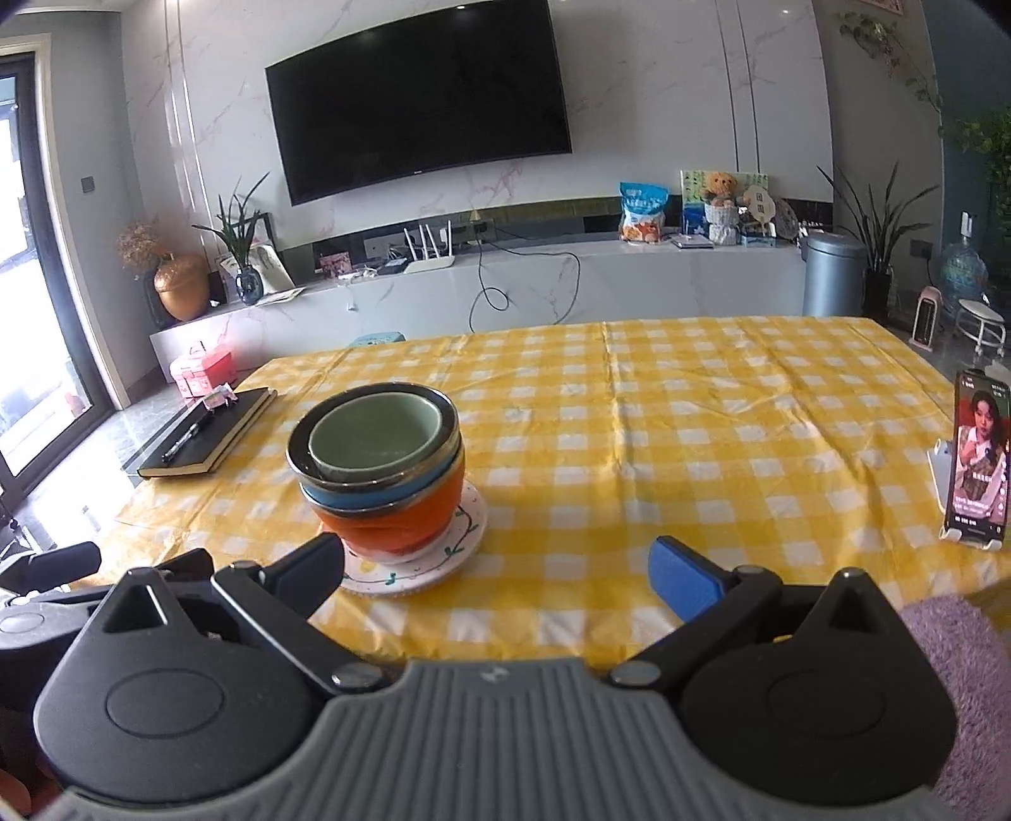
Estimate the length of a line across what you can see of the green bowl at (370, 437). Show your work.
Physical span ≈ 9.4 cm
Opposite edges: (311, 457), (440, 414)
Apparent span = √((440 − 311)² + (457 − 414)²) = 136 px
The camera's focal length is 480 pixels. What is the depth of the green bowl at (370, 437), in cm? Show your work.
Depth = focal length × physical span / apparent span = 480 × 9.4 / 136 = 33.2 cm
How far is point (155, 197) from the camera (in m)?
1.754
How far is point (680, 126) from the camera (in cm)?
143.4
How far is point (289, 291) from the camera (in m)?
1.846
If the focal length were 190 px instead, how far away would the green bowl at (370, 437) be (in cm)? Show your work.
Depth = focal length × physical span / apparent span = 190 × 9.4 / 136 = 13.1 cm
